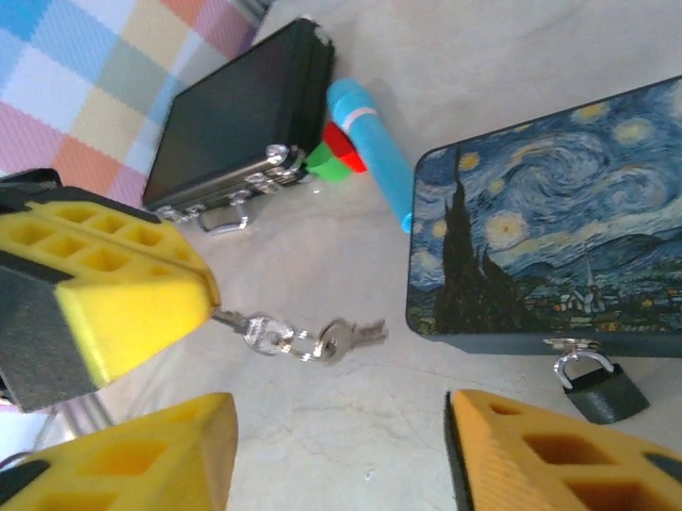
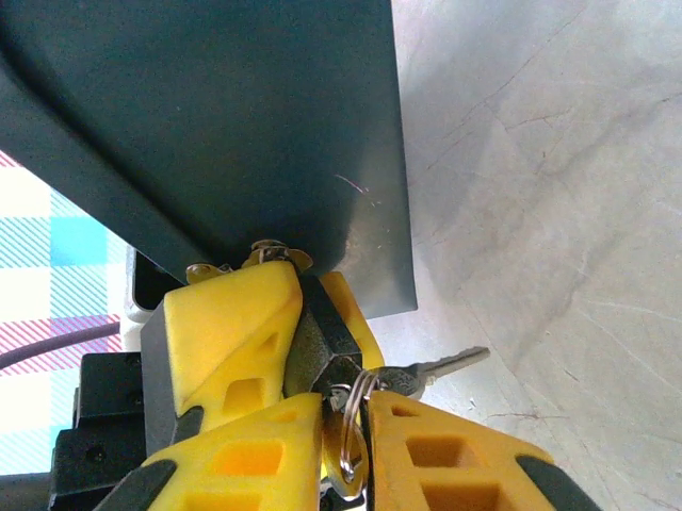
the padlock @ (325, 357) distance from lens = 9.0 cm.
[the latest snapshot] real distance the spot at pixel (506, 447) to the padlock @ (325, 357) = 3.9 cm.
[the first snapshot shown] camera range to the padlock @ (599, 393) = 22.0 cm.
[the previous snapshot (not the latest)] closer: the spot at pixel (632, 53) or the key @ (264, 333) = The key @ (264, 333).
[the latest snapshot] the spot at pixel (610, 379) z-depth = 11.7 cm.
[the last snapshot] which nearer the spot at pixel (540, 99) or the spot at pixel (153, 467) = The spot at pixel (153, 467).
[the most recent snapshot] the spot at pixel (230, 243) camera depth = 11.4 cm.
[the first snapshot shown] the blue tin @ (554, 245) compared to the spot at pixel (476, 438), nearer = The spot at pixel (476, 438).
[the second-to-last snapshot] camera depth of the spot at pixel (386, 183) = 36.2 cm.
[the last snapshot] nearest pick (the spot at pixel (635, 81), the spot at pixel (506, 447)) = The spot at pixel (506, 447).
